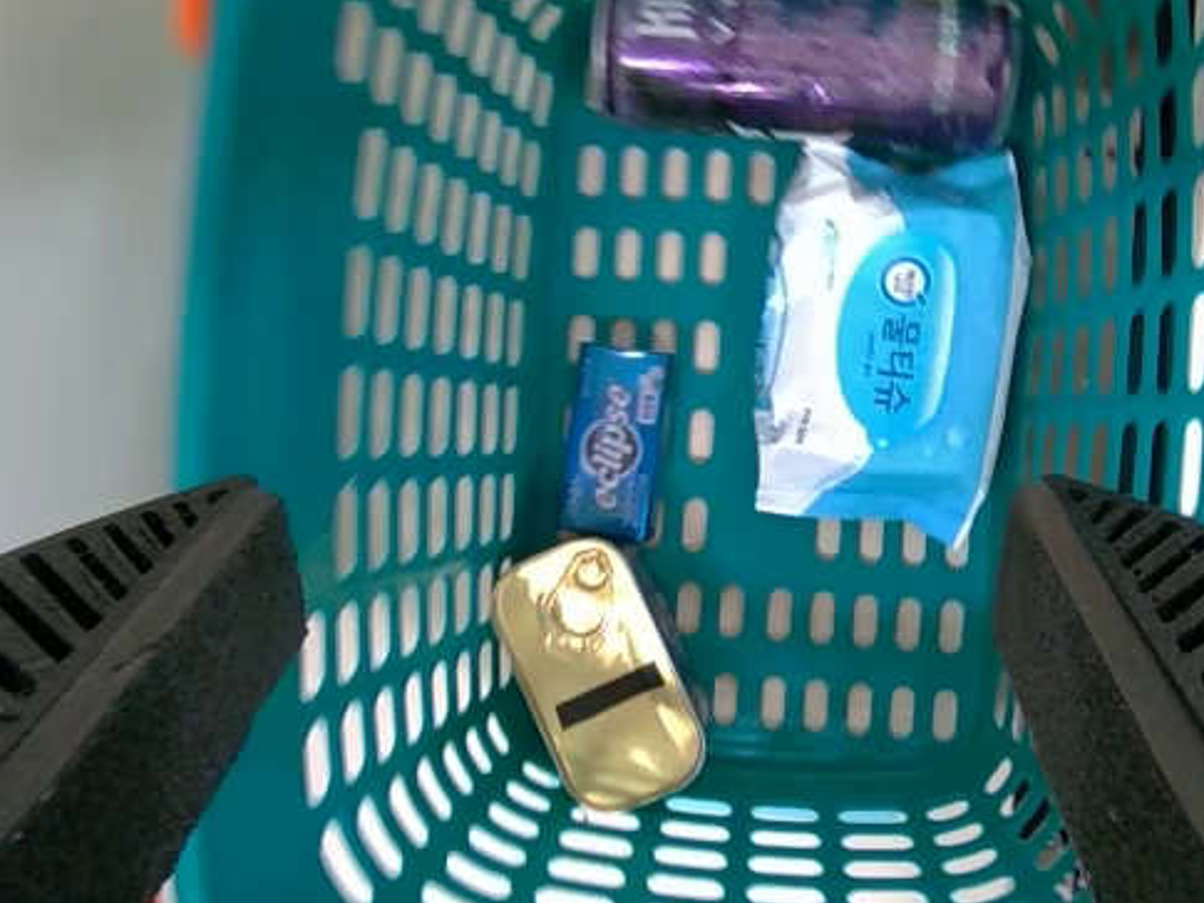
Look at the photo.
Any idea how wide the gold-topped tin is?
About 0.054m across.
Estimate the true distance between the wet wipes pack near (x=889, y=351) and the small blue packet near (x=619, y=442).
~0.111m
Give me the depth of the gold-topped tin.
It's 0.356m away.
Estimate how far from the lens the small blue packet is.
The camera is 0.385m from the small blue packet.
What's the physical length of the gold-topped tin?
About 0.101m.
